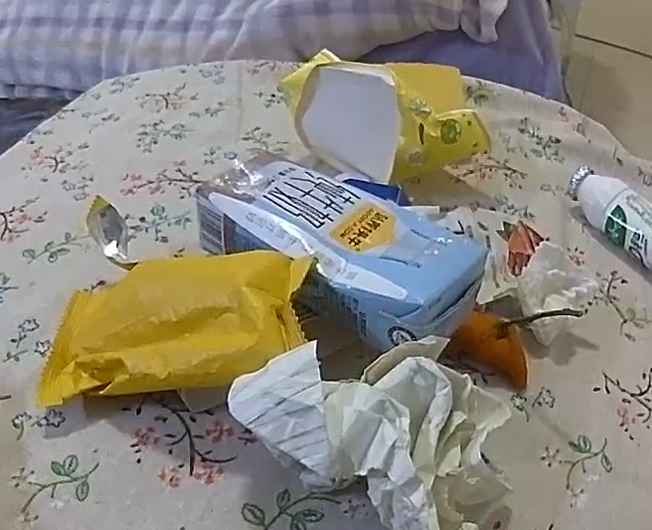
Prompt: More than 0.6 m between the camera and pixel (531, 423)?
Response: No.

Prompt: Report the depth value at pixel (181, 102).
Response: Around 49.8 cm.

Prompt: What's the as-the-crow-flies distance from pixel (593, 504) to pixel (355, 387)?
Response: Around 11.7 cm.

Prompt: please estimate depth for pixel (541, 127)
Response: Around 46.7 cm.

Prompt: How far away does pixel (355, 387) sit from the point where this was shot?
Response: Around 19.0 cm.

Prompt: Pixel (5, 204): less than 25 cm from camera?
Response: No.

